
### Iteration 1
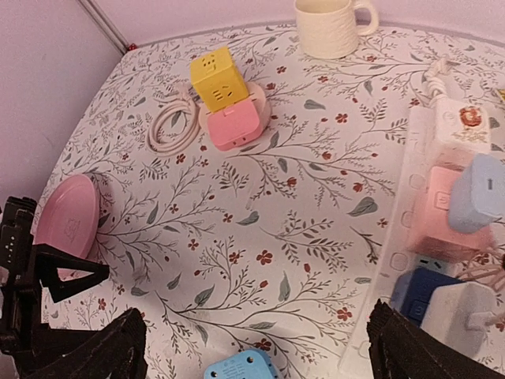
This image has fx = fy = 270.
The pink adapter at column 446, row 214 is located 16 cm from the end effector's fingertips.
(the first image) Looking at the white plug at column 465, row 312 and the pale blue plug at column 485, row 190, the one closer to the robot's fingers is the white plug.

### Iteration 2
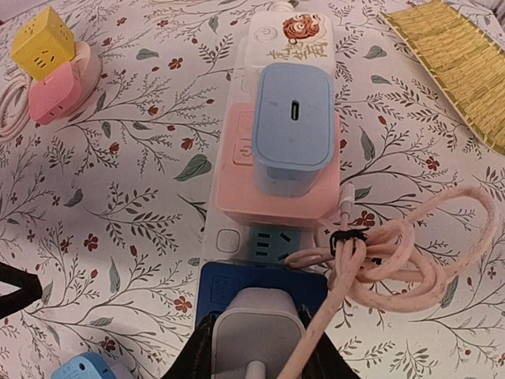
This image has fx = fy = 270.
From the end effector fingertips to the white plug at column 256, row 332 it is 3 cm.
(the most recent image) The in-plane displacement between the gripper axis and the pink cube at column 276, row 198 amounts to 1 cm right and 3 cm up.
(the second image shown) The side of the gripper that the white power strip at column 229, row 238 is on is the left.
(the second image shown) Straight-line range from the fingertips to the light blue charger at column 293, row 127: 7 cm.
